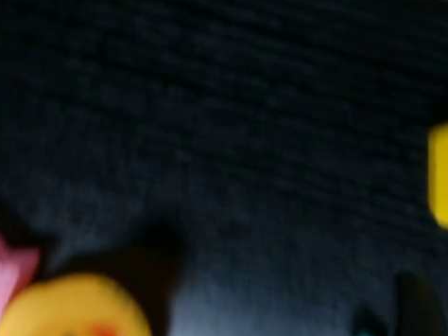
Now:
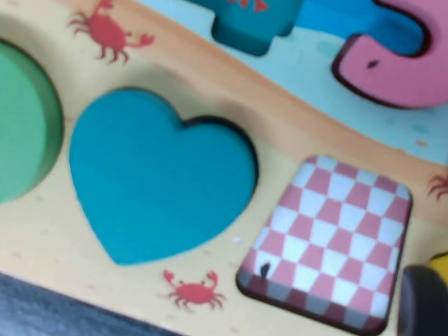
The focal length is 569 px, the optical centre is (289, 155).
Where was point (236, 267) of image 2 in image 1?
out of view
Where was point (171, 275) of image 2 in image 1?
out of view
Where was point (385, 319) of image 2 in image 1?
out of view
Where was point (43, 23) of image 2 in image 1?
out of view
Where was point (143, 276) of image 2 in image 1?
out of view
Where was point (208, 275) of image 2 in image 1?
out of view
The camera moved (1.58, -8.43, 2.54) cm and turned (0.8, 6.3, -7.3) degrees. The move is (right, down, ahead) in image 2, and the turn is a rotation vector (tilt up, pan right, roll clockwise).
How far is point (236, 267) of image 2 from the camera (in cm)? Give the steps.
Same point in image 1: out of view, so can't triangulate
Depth ~ 11.7 cm
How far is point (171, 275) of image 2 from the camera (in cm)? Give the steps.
Same point in image 1: out of view, so can't triangulate
Depth ~ 11.7 cm
